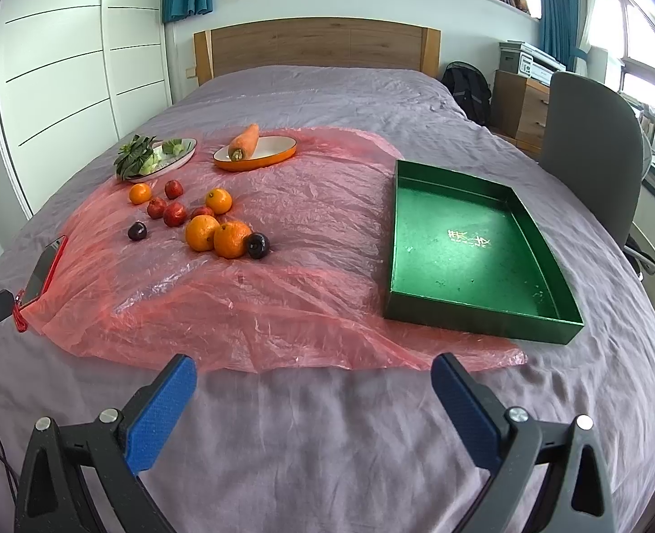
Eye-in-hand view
Looking through the camera, the carrot at (x=250, y=148) is about 19.1 inches away.
In this image, the depth of the empty green tray at (x=471, y=242) is roughly 12.6 inches.
The distance from the camera to the spot at (x=295, y=422) is 6.7 inches.
